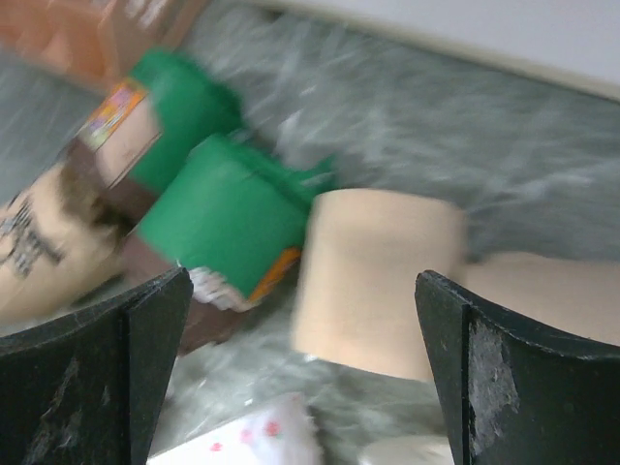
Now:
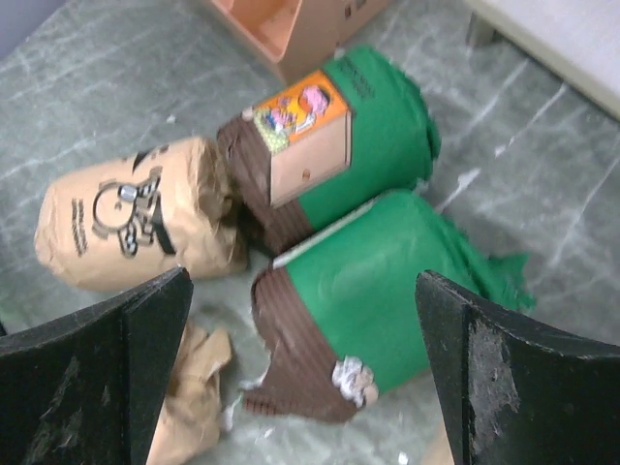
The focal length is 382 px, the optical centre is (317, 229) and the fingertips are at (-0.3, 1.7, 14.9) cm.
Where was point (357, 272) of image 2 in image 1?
[188, 211]
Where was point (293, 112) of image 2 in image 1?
[106, 113]
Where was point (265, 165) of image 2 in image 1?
[91, 159]
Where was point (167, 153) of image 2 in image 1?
[36, 183]
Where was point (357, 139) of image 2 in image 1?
[160, 112]
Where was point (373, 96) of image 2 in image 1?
[161, 77]
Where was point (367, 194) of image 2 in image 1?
[185, 153]
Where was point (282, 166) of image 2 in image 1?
[108, 154]
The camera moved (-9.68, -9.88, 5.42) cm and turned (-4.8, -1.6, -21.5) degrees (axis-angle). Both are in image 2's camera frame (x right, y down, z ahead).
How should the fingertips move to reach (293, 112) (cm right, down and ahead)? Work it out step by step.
Same point in image 1: (106, 113)
Lens distortion: small
With the camera's turn undone = (106, 113) rotated by (4.8, 1.6, 21.5) degrees = (176, 10)
Parallax in x = 176 − 293 = -117 px
Pixels from centre = 176 − 317 = -141 px
Depth = (focal length × move right − pixels from centre × move ahead) ÷ parallax = (382 × (-9.68) − (-141) × 5.42) ÷ (-117) = (-3697.76 − (-764.22)) ÷ (-117) = -2933.54 ÷ (-117) = 25.1 cm
Right of the camera = (x − centre x) × depth ÷ focal length = (293 − 317) × 25.1 ÷ 382 = -1.6 cm
Down from the camera = (y − centre y) × depth ÷ focal length = (112 − 229) × 25.1 ÷ 382 = -7.7 cm
Offset = (right, down, depth) − fingertips = (-1.6, -7.7, 25.1) − (-0.3, 1.7, 14.9) = (-1.3, -9.4, 10.2) cm
Is that point where the fingertips would close? no
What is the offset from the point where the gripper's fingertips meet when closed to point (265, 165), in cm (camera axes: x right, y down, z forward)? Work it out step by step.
Same point in image 1: (91, 159)
Lens distortion: small
With the camera's turn undone = (91, 159) rotated by (4.8, 1.6, 21.5) degrees = (146, 50)
Parallax in x = 146 − 265 = -119 px
Pixels from centre = 146 − 317 = -171 px
Depth = (focal length × move right − pixels from centre × move ahead) ÷ parallax = (382 × (-9.68) − (-171) × 5.42) ÷ (-119) = (-3697.76 − (-926.82)) ÷ (-119) = -2770.94 ÷ (-119) = 23.3 cm
Right of the camera = (x − centre x) × depth ÷ focal length = (265 − 317) × 23.3 ÷ 382 = -3.2 cm
Down from the camera = (y − centre y) × depth ÷ focal length = (165 − 229) × 23.3 ÷ 382 = -3.9 cm
Offset = (right, down, depth) − fingertips = (-3.2, -3.9, 23.3) − (-0.3, 1.7, 14.9) = (-2.9, -5.6, 8.4) cm
Is that point where the fingertips would close? no
